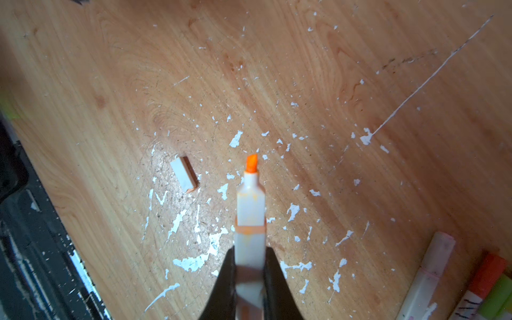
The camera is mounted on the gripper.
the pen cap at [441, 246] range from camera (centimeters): 17.5
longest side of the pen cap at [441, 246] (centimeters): 3.9
